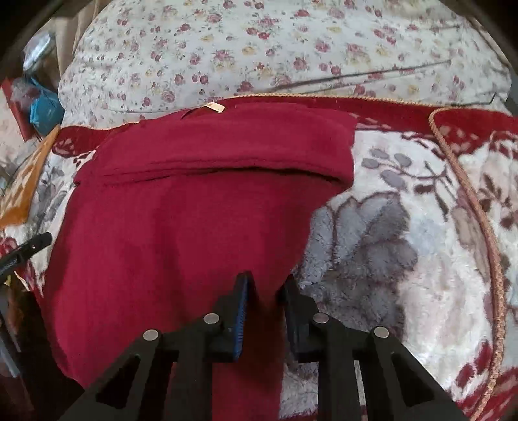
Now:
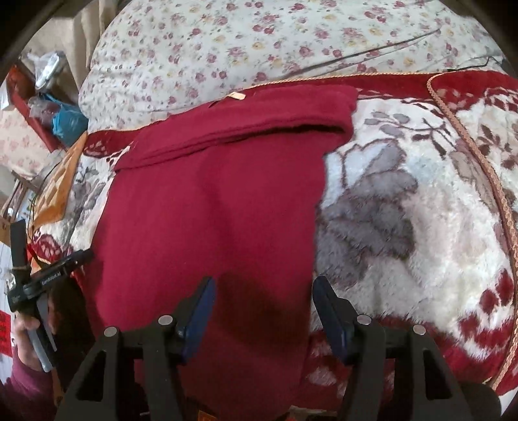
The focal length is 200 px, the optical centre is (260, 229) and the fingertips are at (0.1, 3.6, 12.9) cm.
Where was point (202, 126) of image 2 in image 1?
[168, 145]
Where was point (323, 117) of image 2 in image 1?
[318, 162]
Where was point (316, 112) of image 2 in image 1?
[309, 153]
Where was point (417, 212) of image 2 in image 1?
[412, 295]
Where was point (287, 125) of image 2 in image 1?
[272, 166]
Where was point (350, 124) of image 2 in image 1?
[350, 173]
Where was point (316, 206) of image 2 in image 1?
[295, 284]
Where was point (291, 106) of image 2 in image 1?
[277, 137]
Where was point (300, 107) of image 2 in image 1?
[289, 141]
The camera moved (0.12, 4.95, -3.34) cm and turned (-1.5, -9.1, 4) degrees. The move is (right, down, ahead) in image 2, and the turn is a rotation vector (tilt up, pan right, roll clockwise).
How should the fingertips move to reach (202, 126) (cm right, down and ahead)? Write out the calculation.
In image 1: (168, 145)
Lens distortion: too large to triangulate
Depth by eye: about 25.2 cm
Right of the camera: about -8.4 cm
Down from the camera: about -14.9 cm
From the fingertips = (right, down, depth) - fingertips = (-8.4, -14.9, 25.2) - (0.1, 3.6, 12.9) = (-8.5, -18.5, 12.3) cm
Between the fingers? no
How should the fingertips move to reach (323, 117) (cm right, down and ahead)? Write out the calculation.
In image 1: (318, 162)
Lens distortion: too large to triangulate
Depth by eye: about 16.1 cm
Right of the camera: about 6.0 cm
Down from the camera: about -10.7 cm
From the fingertips = (right, down, depth) - fingertips = (6.0, -10.7, 16.1) - (0.1, 3.6, 12.9) = (5.9, -14.3, 3.2) cm
Between the fingers? no
